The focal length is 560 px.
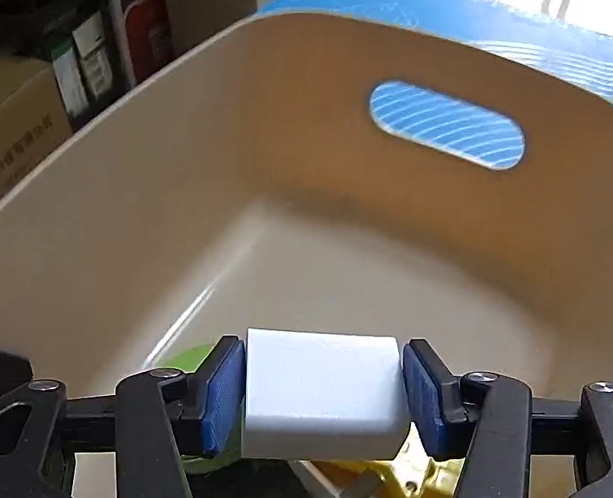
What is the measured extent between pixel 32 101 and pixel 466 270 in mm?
849

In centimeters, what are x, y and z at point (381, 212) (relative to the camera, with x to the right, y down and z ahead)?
(4.2, -2.0, 31.2)

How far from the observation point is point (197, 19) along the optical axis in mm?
1055

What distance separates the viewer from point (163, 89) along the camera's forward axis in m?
0.221

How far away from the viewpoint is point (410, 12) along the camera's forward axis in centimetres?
50.0

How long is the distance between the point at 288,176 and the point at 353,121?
5.3 cm

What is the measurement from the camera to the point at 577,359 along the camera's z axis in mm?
217

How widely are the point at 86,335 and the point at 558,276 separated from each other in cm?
22.9

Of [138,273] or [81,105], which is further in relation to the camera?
[81,105]

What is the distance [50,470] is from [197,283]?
0.720 feet

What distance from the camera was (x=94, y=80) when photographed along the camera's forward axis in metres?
1.067

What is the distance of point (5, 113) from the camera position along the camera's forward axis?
2.704ft

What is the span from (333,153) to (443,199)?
2.55 inches

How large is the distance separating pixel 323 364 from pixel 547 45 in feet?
1.499

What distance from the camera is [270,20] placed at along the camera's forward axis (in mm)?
252

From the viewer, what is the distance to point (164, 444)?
75 millimetres

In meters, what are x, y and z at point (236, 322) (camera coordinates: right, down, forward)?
(-0.036, 0.037, 0.279)

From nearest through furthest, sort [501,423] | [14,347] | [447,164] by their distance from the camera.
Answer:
1. [501,423]
2. [14,347]
3. [447,164]

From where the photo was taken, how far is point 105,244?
0.738ft

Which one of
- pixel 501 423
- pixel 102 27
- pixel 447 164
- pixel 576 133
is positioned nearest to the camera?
pixel 501 423

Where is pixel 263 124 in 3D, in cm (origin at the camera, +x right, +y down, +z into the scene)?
(-2.3, -6.5, 28.9)

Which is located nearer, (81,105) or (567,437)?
(567,437)

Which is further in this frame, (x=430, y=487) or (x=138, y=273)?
(x=138, y=273)
